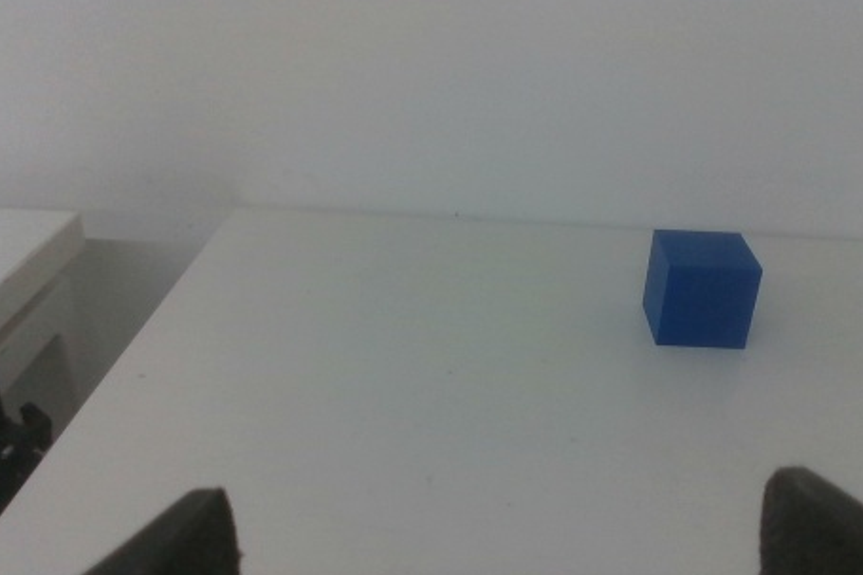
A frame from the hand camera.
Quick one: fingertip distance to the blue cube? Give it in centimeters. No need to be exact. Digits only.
36
